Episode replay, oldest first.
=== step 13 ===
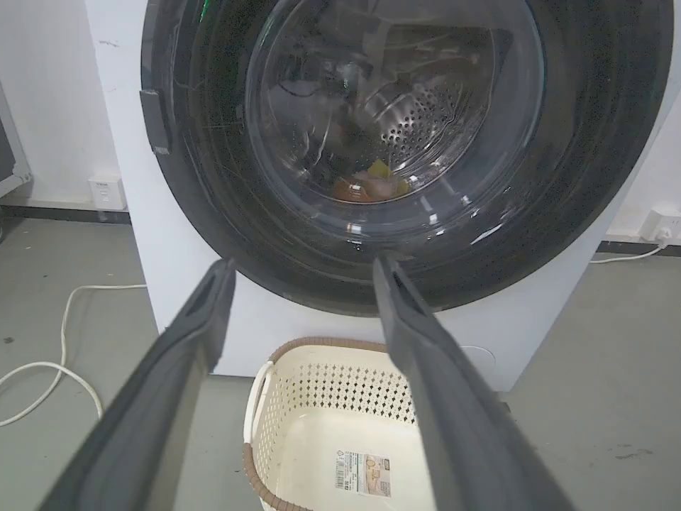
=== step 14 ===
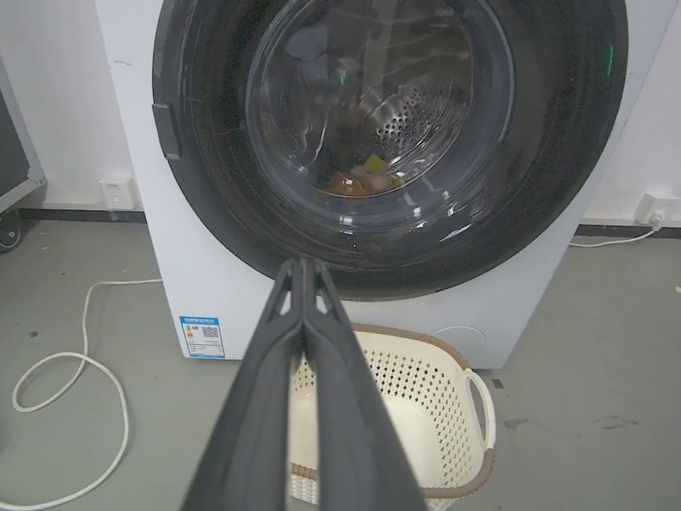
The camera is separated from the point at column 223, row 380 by 0.647 m.
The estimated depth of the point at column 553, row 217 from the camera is 0.434 m.
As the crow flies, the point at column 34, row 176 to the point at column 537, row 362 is 1.432 m.
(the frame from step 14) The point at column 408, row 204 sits 0.498 m from the camera.
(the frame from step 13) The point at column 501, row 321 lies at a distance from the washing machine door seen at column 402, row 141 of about 0.314 m.
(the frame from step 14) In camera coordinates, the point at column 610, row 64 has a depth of 0.342 m.
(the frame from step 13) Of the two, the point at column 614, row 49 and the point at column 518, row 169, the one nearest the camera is the point at column 614, row 49.
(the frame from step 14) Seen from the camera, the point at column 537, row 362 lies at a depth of 0.751 m.
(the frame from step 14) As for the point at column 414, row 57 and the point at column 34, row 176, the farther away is the point at column 34, row 176.
